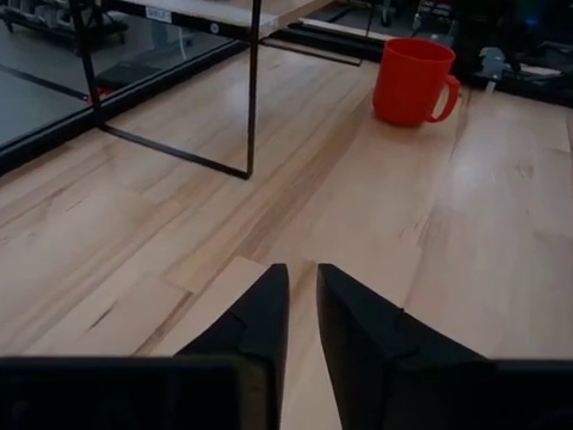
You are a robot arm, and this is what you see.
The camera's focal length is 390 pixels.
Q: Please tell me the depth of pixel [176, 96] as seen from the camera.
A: Estimated at 53.0 cm.
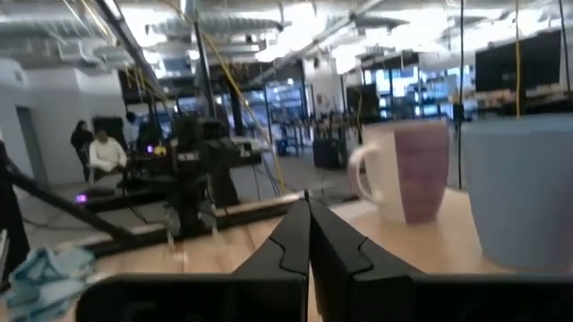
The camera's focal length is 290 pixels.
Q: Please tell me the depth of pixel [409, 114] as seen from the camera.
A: Estimated at 485.1 cm.
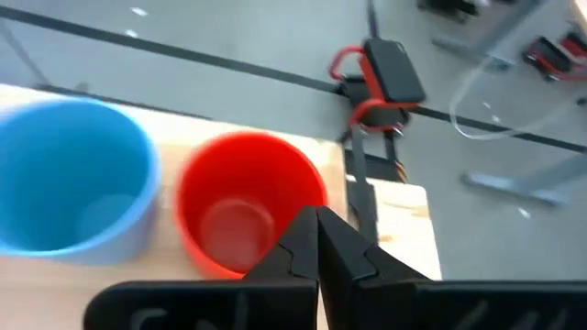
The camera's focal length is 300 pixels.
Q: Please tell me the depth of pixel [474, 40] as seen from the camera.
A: Estimated at 265.1 cm.
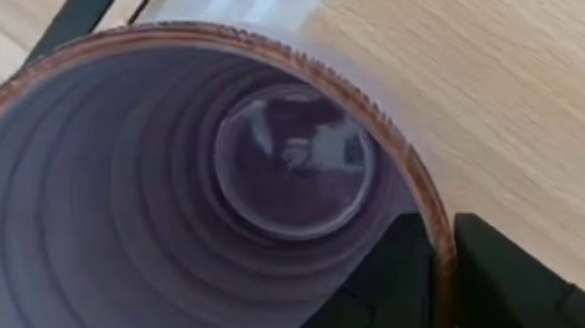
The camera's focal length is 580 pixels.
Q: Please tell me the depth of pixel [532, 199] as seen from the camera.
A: Estimated at 19.4 cm.
